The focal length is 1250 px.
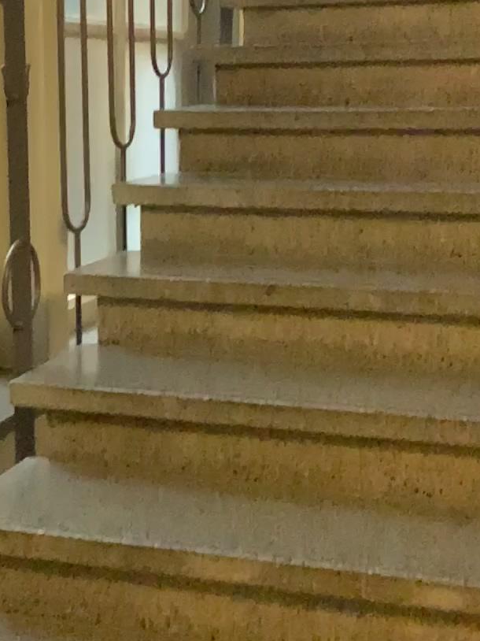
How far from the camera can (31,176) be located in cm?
273

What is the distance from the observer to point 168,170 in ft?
10.1

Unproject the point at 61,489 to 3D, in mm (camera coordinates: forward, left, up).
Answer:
(2322, 330, -313)

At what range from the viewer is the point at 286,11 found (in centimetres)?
373

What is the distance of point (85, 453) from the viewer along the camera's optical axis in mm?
2387

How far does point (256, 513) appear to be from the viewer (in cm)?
221

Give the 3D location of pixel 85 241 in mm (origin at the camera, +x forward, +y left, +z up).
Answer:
(3099, 385, 197)

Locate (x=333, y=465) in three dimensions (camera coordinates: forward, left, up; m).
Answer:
(2.29, -0.17, -0.26)

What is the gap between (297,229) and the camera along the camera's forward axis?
2.82 meters

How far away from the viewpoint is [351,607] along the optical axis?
1982 millimetres

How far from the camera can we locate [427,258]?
2.68 meters

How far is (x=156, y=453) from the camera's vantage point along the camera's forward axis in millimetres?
2371
